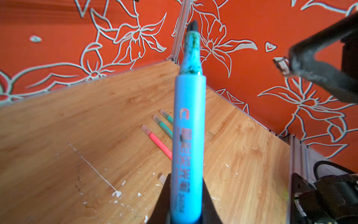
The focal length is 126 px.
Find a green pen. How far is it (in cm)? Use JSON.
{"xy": [164, 127], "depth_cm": 40.3}
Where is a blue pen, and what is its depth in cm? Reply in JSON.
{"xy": [188, 126], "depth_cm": 5.6}
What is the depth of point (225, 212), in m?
0.300
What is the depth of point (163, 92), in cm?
53.5
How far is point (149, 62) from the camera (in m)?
0.677
